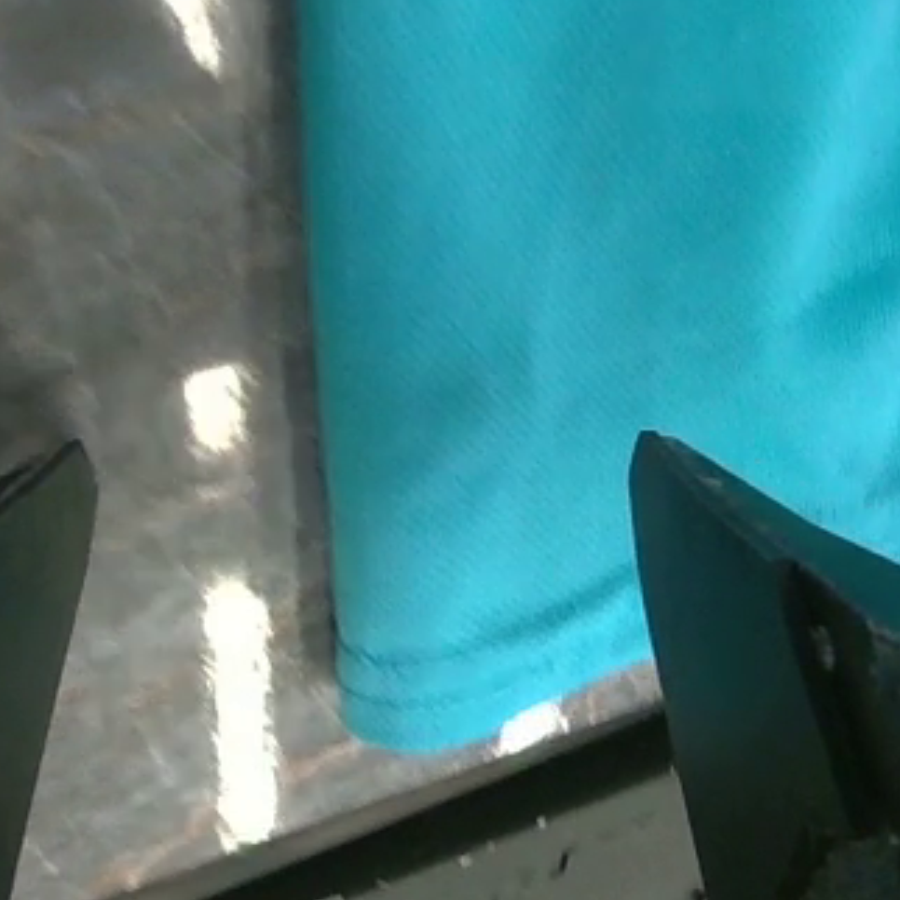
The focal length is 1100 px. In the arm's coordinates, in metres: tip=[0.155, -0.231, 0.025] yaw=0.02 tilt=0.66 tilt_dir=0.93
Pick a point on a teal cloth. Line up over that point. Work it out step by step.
Teal cloth: at (758, 1)
Going straight down, the gripper lands at: (314, 428)
Offset right in the picture ≈ 0.067 m
Offset up in the picture ≈ 0.059 m
Picture right, in the arm's axes = (cos(yaw), sin(yaw)) = (cos(0.02), sin(0.02)) = (1.000, 0.020)
Picture up, in the arm's axes = (-sin(yaw), cos(yaw)) = (-0.020, 1.000)
Move = offset right · picture right + offset up · picture up = 0.067 · (1.000, 0.020) + 0.059 · (-0.020, 1.000) = (0.066, 0.060) m
Target = tip + move = (0.155, -0.231) + (0.066, 0.060) = (0.221, -0.171) m
Length of the move = √(0.066² + 0.060²) = 0.089 m
Lined up before the move (within 0.02 m)? 0.089 ≥ 0.02, so no
